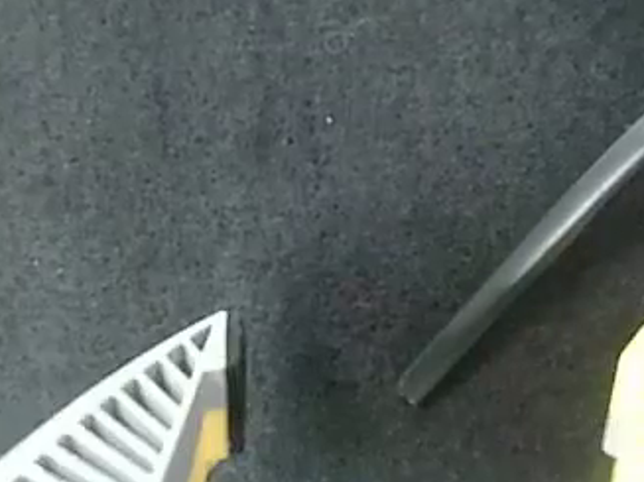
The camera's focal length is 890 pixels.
1. Tell me the distance from the viewpoint to the spot at pixel column 544, row 313. Measure in cm.
12.7 cm
2. What is the depth value of the spot at pixel column 20, row 237 in cm?
13.8 cm
3. What distance separates the spot at pixel column 599, row 10 from the camera in cm?
12.4 cm
4. distance from camera to the spot at pixel column 26, row 294 in cm?
13.8 cm
5. How far away does the spot at pixel column 615, row 152 sit from the point where this was shot in cm?
12.4 cm
6. How much distance lies between the spot at pixel column 26, row 294 and the spot at pixel column 599, row 10, point to point in cm?
9.4 cm
7. how far the spot at pixel column 615, row 152 from the spot at pixel column 544, row 313
Measure in cm.
2.4 cm
